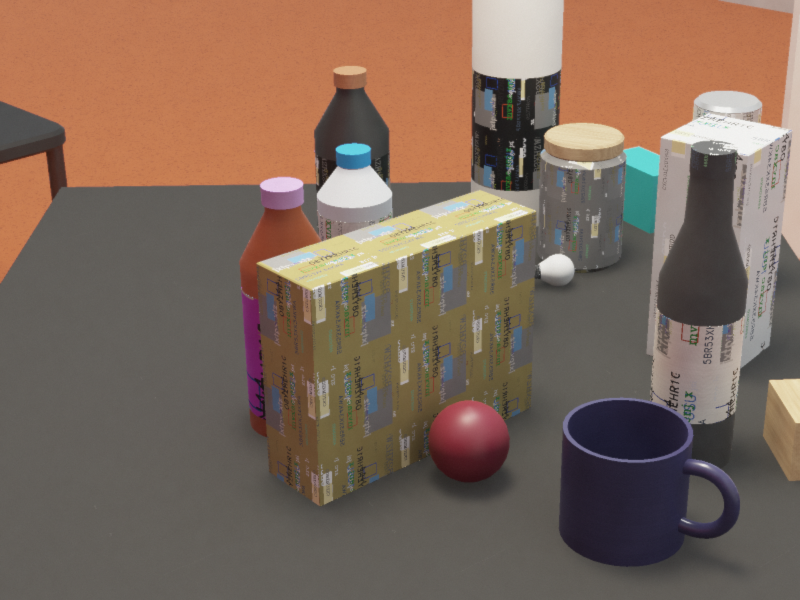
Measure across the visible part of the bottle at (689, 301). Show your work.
True span ≈ 5.8 cm
Opposite edges: (657, 298), (745, 307)
Apparent span = √((745 − 657)² + (307 − 298)²) = 88 px
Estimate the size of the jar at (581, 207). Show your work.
True span ≈ 13.9 cm
Opposite edges: (580, 272), (584, 123)
Apparent span = √((584 − 580)² + (272 − 123)²) = 149 px
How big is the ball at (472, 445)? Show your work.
True span ≈ 5.6 cm
Opposite edges: (440, 413), (497, 470)
Apparent span = √((497 − 440)² + (470 − 413)²) = 81 px
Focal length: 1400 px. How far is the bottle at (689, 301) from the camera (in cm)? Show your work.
Depth = focal length × true span / apparent span = 1400 × 5.8 / 88 = 92.3 cm
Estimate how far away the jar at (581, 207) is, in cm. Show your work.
Depth = focal length × true span / apparent span = 1400 × 13.9 / 149 = 130.6 cm
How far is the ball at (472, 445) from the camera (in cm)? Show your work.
Depth = focal length × true span / apparent span = 1400 × 5.6 / 81 = 96.8 cm
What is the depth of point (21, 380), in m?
1.131
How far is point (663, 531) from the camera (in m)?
0.886
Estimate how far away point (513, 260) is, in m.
1.010
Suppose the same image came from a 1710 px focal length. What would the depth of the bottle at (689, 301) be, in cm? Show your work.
Depth = focal length × true span / apparent span = 1710 × 5.8 / 88 = 112.7 cm
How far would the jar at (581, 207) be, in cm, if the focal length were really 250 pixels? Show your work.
Depth = focal length × true span / apparent span = 250 × 13.9 / 149 = 23.3 cm
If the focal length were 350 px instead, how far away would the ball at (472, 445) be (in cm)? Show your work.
Depth = focal length × true span / apparent span = 350 × 5.6 / 81 = 24.2 cm
